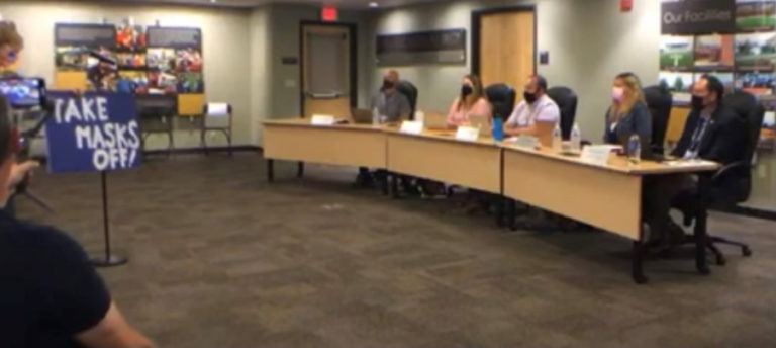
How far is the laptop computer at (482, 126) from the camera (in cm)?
649.6
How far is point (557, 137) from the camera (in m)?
5.602
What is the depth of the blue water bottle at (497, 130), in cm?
618.4
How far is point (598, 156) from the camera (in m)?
4.805
